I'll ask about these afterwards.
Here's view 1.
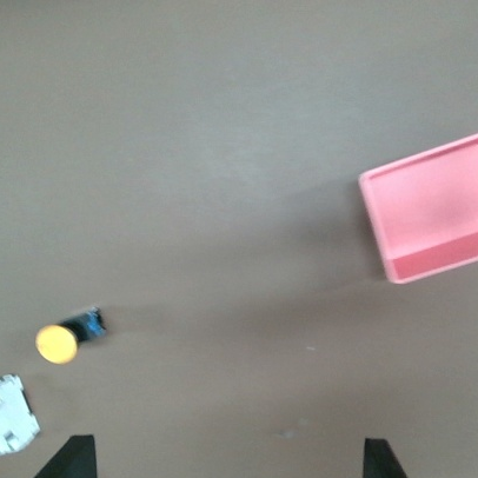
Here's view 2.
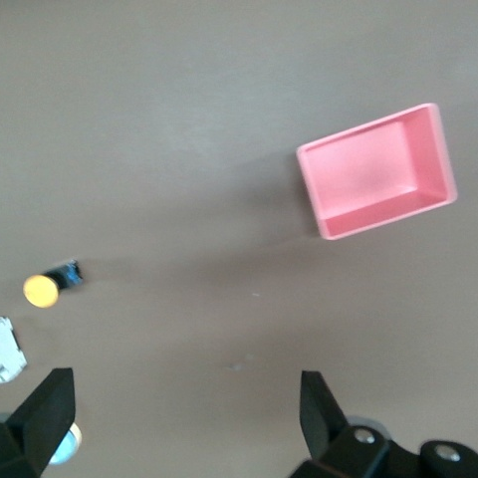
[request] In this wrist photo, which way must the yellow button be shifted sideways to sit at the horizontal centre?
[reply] right
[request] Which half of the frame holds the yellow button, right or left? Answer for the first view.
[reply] left
